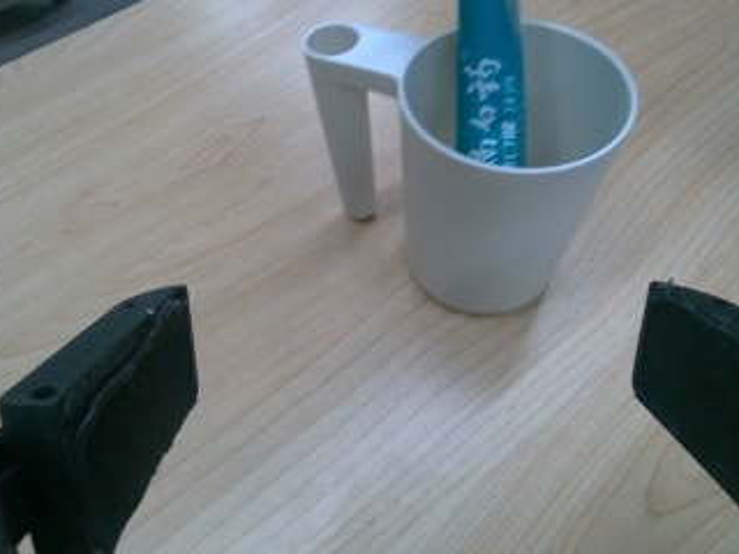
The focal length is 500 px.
The distance between the lens and pixel (719, 252) is 236 mm.
The distance between the lens and pixel (479, 338) is 222 mm.
The distance between the lens and pixel (125, 215) is 276 mm.
The distance between the lens and pixel (239, 114) is 313 mm.
The distance between the lens and pixel (680, 326) is 82 mm.
The distance between the lens and pixel (257, 56) is 343 mm.
